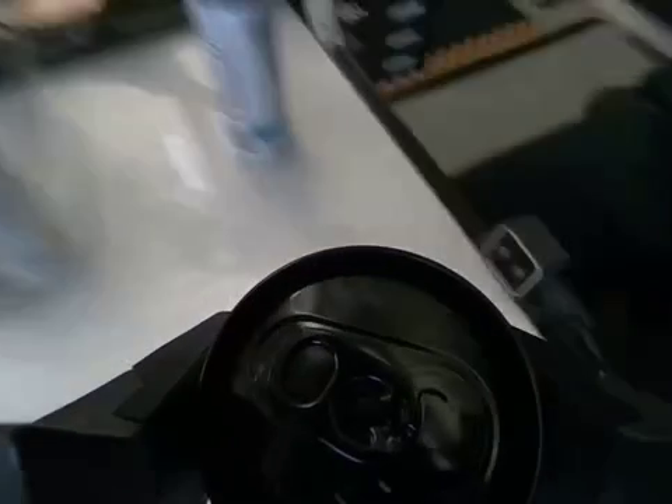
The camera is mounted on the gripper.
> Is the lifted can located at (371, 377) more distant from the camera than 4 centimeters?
Yes.
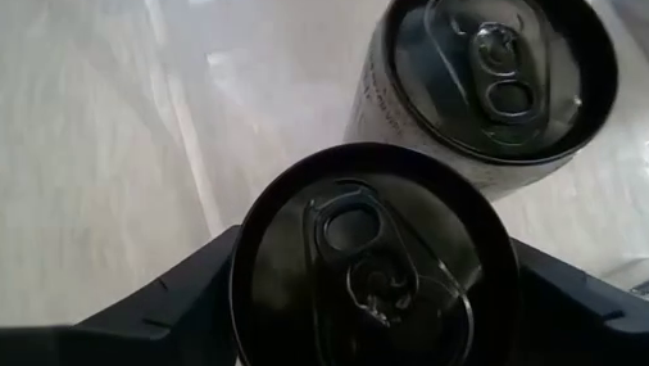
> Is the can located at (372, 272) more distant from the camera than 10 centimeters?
No.
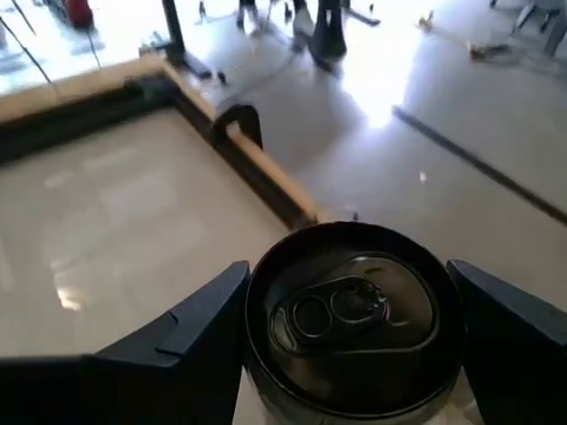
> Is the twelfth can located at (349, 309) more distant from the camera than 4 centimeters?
Yes.
